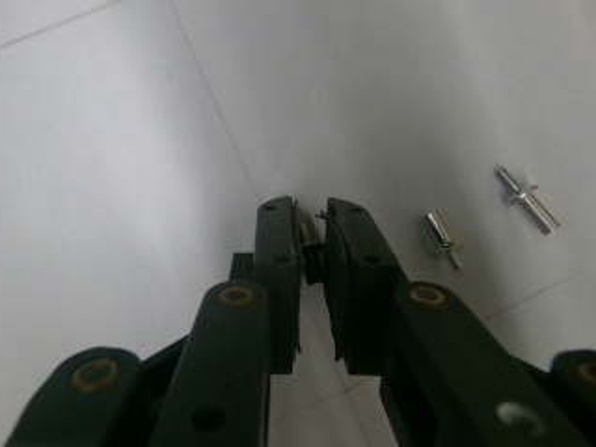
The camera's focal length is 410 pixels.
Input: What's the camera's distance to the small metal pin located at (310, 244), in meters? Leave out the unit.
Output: 0.095
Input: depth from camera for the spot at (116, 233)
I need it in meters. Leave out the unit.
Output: 0.105
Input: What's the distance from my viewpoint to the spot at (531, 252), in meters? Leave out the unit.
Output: 0.119
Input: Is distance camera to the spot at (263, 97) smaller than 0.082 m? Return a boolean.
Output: false
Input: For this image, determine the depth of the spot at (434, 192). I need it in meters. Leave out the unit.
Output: 0.115
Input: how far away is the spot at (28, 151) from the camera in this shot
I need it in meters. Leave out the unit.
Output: 0.102
